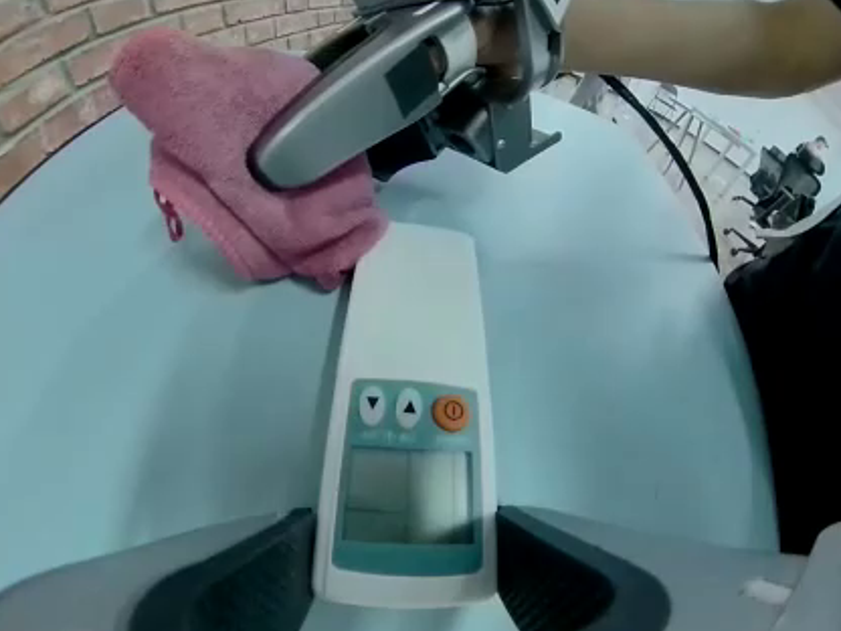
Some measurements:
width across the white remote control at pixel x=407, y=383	0.053 meters.
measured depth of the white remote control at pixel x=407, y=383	0.102 meters.
